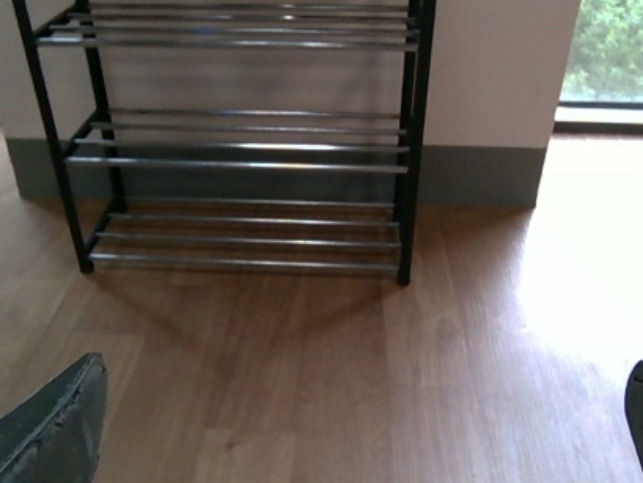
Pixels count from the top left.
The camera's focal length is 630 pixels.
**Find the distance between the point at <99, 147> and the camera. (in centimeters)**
Maybe 107.0 centimeters.

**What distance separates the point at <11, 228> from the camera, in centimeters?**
Its depth is about 105.2 centimeters.

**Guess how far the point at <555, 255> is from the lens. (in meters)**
It's roughly 1.012 meters from the lens.

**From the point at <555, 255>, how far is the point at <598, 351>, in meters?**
My estimate is 0.222 meters.

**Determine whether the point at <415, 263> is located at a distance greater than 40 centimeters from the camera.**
yes

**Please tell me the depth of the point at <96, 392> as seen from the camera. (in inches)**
I'd estimate 3.6 inches.

